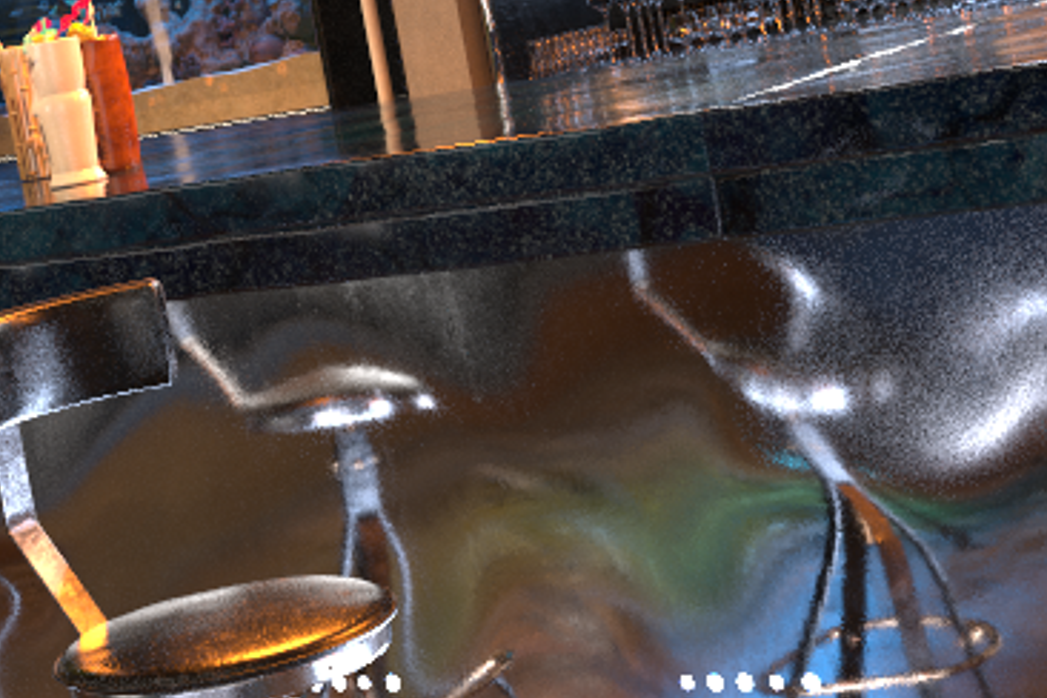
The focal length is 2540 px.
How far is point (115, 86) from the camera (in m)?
3.815
